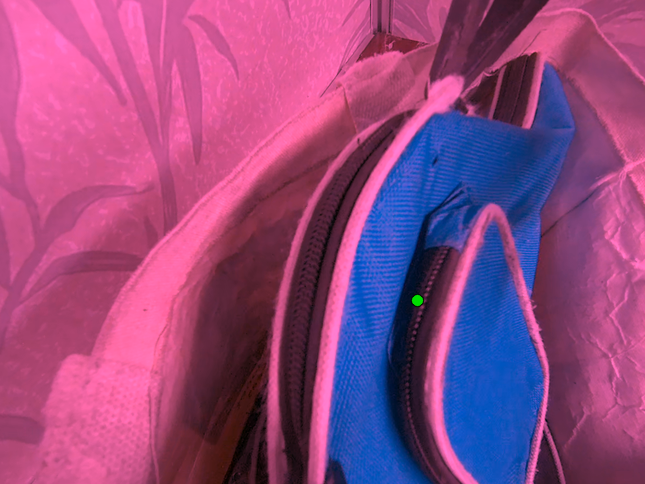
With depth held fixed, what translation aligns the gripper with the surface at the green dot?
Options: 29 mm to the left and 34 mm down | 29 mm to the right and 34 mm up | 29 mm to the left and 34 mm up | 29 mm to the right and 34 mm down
29 mm to the right and 34 mm up
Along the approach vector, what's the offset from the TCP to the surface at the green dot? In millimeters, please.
29 mm
